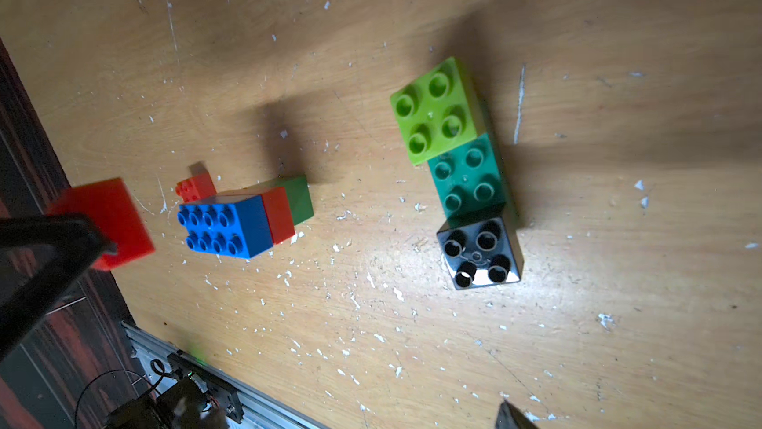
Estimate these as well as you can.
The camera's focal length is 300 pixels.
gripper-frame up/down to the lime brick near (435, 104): up: 84 mm
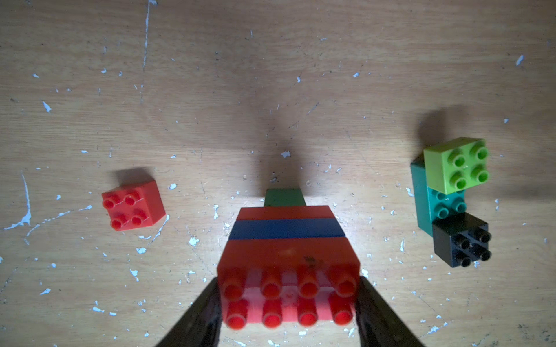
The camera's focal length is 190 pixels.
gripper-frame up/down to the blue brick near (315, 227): up: 16 mm
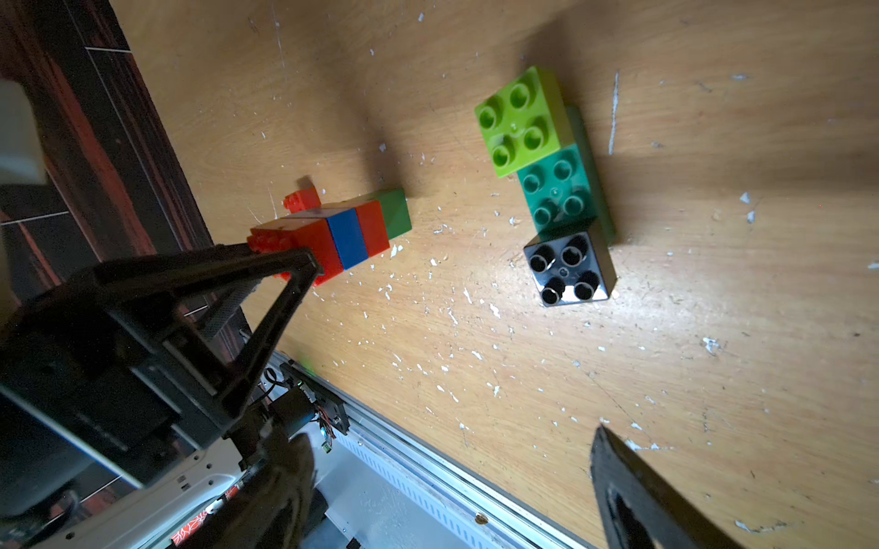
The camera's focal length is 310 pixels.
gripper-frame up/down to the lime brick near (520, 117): up: 84 mm
